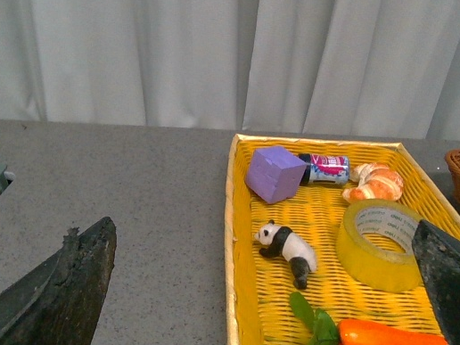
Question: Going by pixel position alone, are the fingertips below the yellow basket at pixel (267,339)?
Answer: no

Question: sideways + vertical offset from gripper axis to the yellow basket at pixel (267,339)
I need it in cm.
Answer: right 2.9cm, down 25.6cm

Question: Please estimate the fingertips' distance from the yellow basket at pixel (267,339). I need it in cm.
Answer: approximately 29.2cm

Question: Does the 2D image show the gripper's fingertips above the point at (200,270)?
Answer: yes

